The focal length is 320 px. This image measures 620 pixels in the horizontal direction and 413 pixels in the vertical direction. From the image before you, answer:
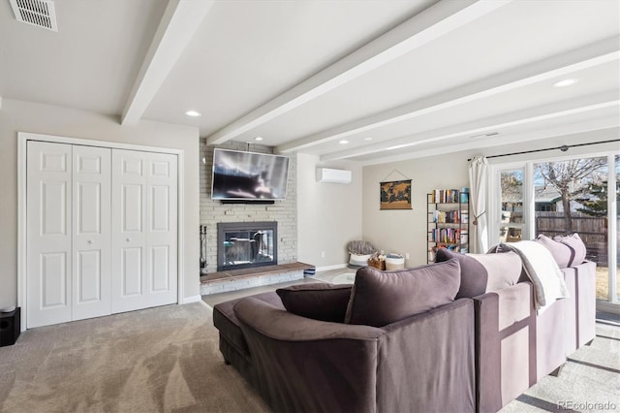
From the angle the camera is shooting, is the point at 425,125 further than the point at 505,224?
No

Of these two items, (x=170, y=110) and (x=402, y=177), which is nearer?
(x=170, y=110)

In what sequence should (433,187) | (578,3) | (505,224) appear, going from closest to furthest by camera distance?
(578,3) < (505,224) < (433,187)

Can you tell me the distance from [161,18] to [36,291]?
3.15 m

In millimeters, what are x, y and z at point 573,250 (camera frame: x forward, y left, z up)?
(2717, -2258, -378)

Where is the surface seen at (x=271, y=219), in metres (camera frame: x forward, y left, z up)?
(5.64, 0.68, -0.23)

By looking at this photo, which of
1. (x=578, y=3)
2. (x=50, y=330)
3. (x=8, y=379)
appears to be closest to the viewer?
(x=578, y=3)

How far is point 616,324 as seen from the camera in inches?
135

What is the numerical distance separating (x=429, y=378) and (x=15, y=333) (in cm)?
365

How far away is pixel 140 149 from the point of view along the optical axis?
12.6ft

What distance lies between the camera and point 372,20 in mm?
1865

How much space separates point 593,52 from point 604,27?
223 mm

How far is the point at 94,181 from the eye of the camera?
3.58 metres

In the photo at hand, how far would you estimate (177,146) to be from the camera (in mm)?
4121

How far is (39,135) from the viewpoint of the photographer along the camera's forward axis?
10.8ft

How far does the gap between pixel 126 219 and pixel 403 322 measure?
3533mm

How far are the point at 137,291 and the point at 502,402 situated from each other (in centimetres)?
380

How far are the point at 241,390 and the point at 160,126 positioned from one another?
3235 millimetres

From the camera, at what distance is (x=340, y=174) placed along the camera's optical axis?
648cm

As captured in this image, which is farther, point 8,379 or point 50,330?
point 50,330

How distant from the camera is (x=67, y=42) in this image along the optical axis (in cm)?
212

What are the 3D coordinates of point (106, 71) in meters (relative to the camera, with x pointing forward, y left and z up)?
(2.56, 1.65, 1.09)

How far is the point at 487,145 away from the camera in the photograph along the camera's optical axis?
4922 mm
